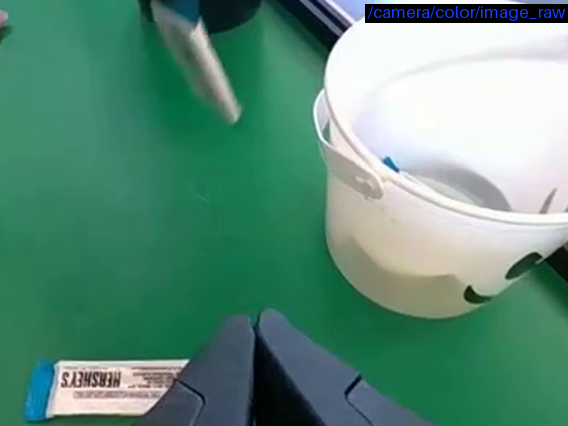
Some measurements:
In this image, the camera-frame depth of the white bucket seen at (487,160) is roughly 353 millimetres.
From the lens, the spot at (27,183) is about 344 millimetres away.
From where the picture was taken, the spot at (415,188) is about 215 millimetres away.
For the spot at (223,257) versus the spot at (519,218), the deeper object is the spot at (223,257).
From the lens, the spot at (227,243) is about 332 millimetres away.
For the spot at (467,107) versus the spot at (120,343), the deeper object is the spot at (467,107).
